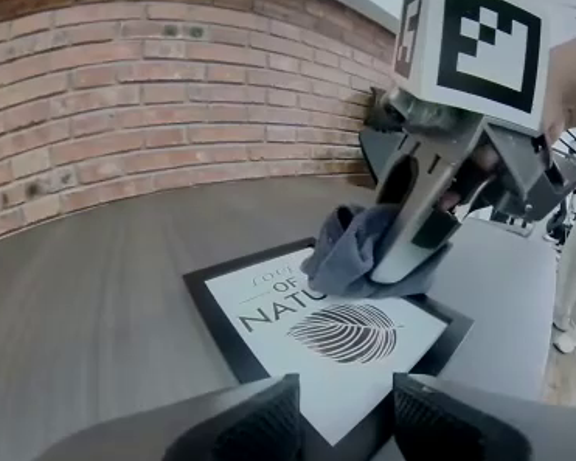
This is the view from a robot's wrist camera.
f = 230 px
the surface at (368, 67) further from lens than the surface at (166, 342)
Answer:
Yes
Which is closer: the surface at (475, 278), the surface at (513, 112)?
Answer:
The surface at (513, 112) sits closer.
Please identify which of the surface at (256, 163) and the surface at (469, 126) is nearest the camera.
Answer:
The surface at (469, 126) is nearer.
Tell me the distance from the viewpoint to the surface at (474, 81).
Answer:
7.4 centimeters from the camera.
